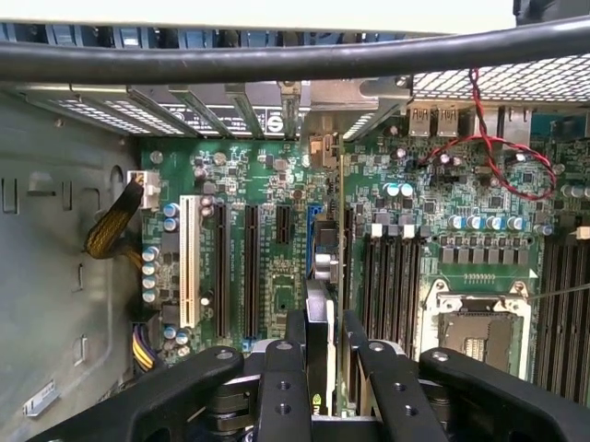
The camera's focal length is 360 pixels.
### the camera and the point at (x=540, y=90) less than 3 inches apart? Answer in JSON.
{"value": false}

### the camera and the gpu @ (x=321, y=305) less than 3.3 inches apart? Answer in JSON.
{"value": false}

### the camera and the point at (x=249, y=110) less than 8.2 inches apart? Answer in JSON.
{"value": true}

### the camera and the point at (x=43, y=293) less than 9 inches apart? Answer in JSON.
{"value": true}

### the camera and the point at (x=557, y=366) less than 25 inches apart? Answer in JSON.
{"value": true}

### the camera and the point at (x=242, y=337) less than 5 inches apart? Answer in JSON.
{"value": false}

